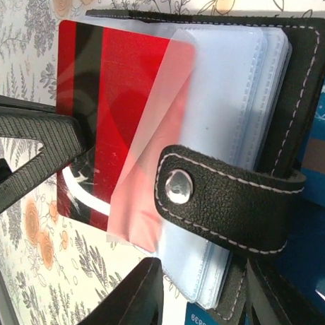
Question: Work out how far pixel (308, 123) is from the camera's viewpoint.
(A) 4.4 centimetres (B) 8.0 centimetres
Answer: B

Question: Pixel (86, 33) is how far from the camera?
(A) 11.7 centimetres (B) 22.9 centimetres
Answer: A

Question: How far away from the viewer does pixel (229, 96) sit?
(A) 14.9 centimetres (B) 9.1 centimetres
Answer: B

